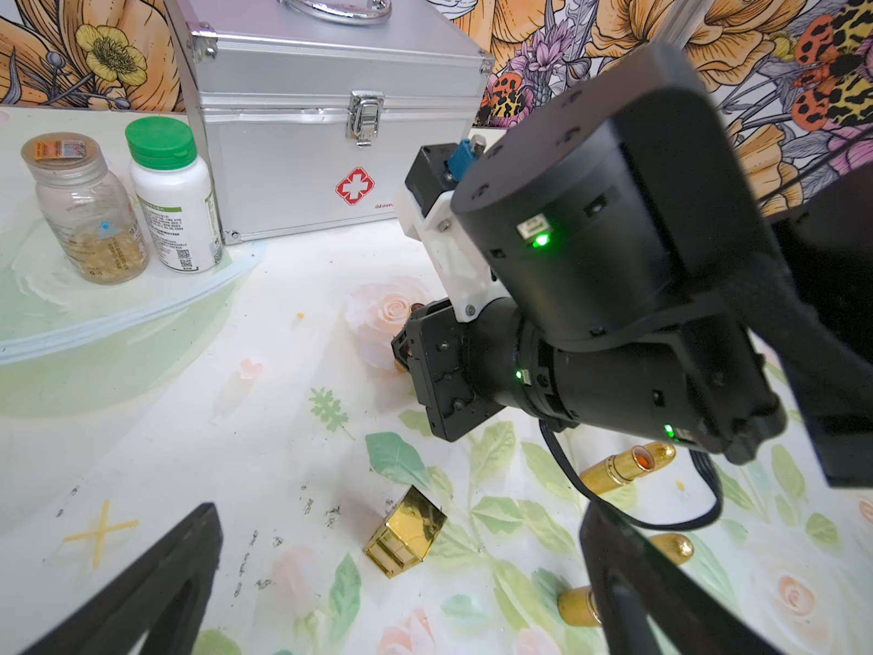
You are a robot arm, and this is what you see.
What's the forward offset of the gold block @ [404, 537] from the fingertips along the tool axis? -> Around 47 mm
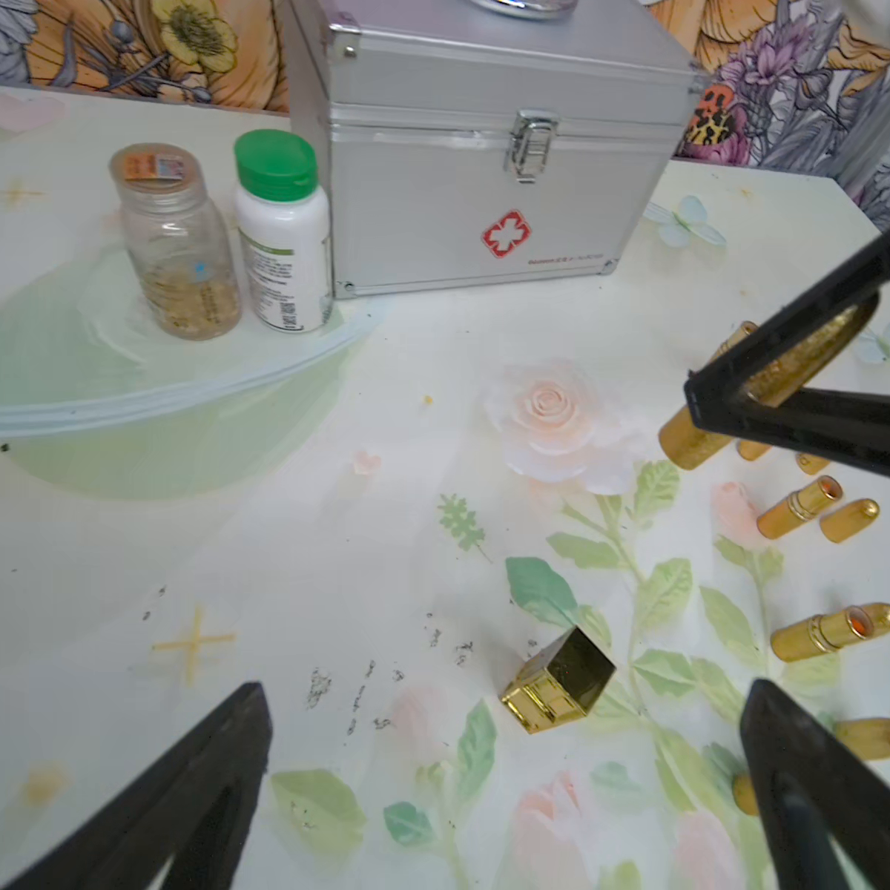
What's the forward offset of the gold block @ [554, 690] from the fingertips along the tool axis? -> Around 73 mm
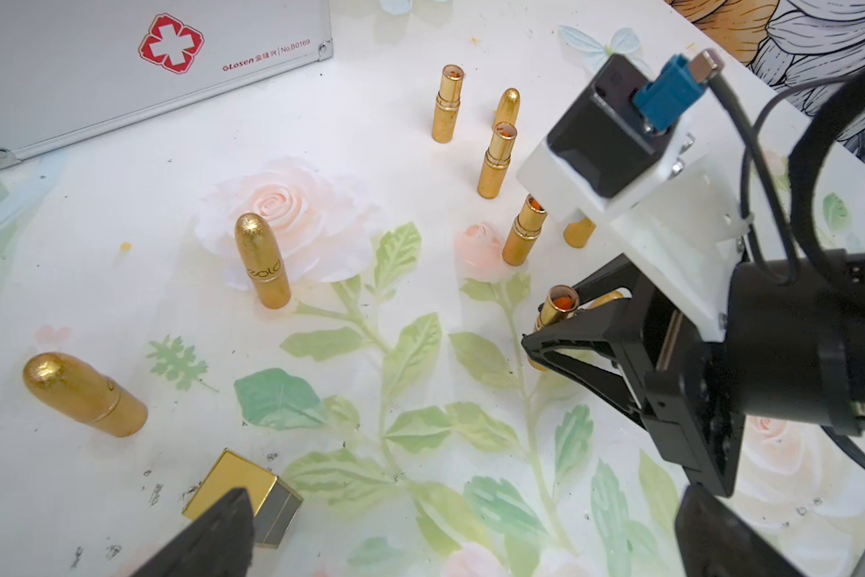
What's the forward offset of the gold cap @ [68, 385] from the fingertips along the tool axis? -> Around 73 mm
